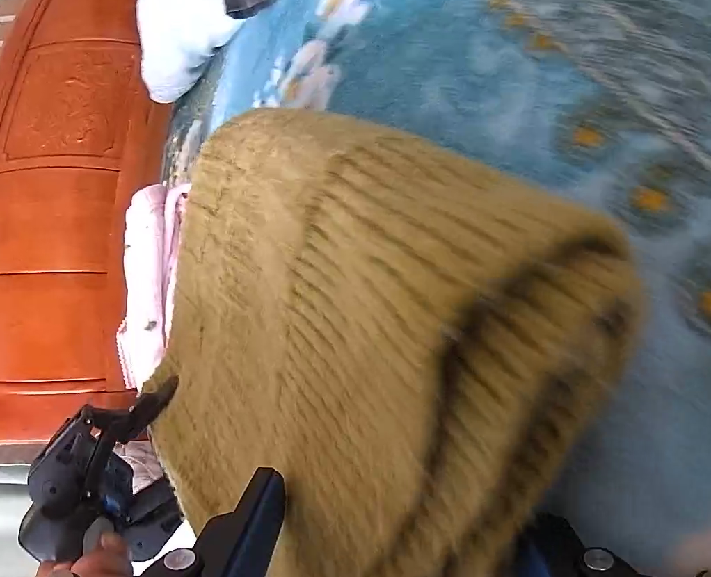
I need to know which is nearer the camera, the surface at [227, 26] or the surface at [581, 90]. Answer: surface at [581, 90]
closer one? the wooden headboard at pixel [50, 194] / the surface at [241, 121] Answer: surface at [241, 121]
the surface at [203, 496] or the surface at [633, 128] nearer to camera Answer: surface at [633, 128]
